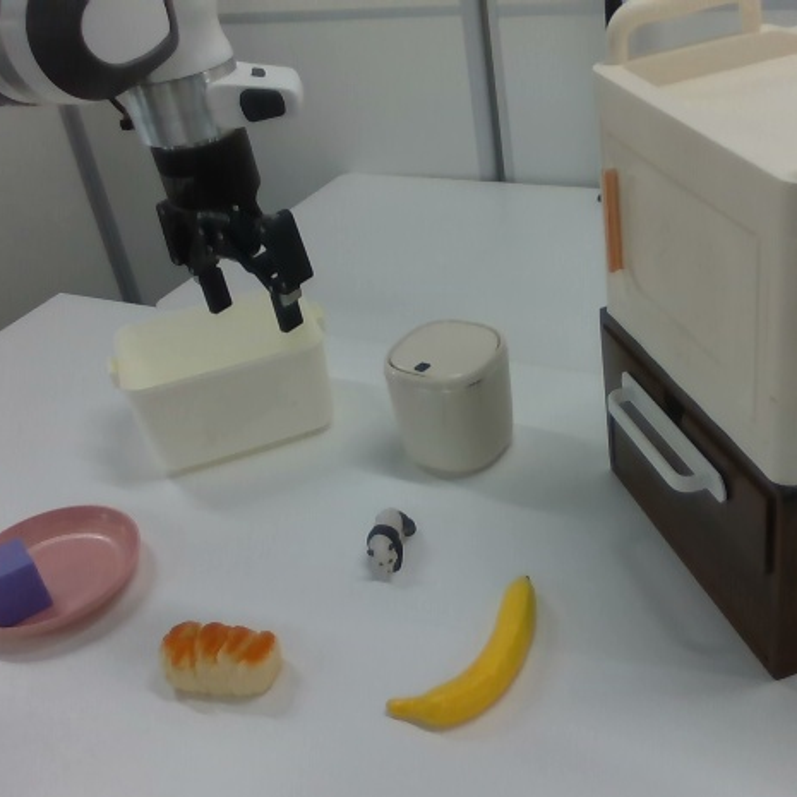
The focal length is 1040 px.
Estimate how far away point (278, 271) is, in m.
0.823
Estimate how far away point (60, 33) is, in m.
0.648
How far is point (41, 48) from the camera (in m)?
0.649
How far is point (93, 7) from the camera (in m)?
0.654
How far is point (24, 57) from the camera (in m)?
0.655
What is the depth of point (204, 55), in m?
0.752
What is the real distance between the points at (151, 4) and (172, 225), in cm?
22.6
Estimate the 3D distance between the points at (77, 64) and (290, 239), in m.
0.210
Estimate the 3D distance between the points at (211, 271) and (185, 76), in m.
0.199
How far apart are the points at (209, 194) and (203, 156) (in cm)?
3.0
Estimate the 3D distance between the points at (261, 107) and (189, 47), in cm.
6.5
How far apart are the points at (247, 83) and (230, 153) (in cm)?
5.7
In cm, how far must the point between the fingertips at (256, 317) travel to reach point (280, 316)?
5.2
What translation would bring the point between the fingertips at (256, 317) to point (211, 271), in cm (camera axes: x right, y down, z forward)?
-4.0, -4.1, 0.7
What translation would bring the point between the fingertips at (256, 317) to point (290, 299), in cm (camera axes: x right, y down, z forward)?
3.8, -1.1, -4.7
